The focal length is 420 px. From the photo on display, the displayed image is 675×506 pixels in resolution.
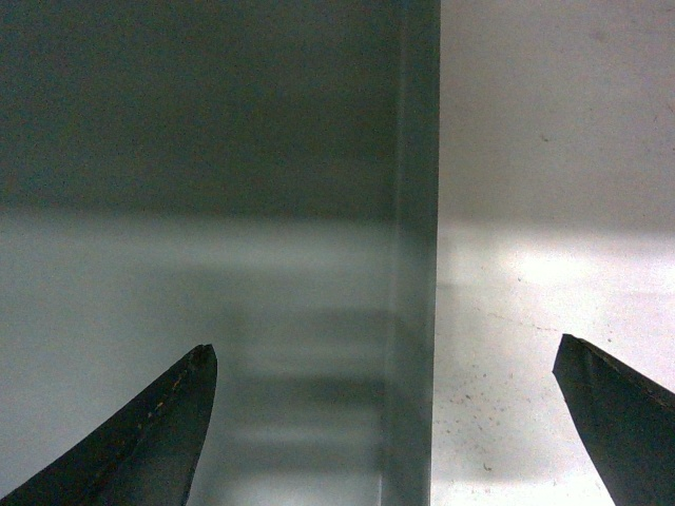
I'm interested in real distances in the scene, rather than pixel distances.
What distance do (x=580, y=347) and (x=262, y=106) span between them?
4.34 inches

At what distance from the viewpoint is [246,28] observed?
0.455ft

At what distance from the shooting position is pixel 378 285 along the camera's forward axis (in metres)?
0.12

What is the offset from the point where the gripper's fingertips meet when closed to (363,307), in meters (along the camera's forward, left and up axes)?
(0.018, 0.004, 0.010)

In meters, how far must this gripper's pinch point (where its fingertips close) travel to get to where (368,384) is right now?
0.02

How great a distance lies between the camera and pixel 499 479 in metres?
0.11

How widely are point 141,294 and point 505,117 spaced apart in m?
0.12

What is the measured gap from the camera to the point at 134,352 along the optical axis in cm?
11.8

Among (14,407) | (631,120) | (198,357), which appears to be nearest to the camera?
(198,357)

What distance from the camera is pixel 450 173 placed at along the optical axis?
0.13m

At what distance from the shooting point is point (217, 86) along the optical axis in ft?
0.44

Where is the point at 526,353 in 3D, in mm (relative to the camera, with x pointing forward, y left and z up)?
(120, -51, -26)

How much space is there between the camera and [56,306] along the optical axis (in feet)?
0.39

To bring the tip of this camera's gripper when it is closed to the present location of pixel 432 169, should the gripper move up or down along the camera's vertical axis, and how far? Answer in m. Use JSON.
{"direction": "up", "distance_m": 0.049}

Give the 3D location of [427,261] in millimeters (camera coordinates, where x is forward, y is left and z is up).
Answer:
(116, -22, 0)

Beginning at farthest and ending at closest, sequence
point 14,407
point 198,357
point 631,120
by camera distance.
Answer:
point 631,120 > point 14,407 > point 198,357

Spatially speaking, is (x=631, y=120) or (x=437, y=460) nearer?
(x=437, y=460)

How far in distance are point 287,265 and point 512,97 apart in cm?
9.1

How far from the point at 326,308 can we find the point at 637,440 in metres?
0.07

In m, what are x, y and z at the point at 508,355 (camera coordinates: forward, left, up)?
(0.119, -0.046, -0.027)

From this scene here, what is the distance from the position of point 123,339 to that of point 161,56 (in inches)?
3.61

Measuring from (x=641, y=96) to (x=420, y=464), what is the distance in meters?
0.14

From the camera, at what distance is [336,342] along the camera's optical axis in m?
0.12

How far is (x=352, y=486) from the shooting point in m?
0.11

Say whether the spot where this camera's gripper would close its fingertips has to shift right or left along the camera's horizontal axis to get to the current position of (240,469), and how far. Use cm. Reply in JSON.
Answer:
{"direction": "left", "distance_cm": 3.7}

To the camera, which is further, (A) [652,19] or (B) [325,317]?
(A) [652,19]
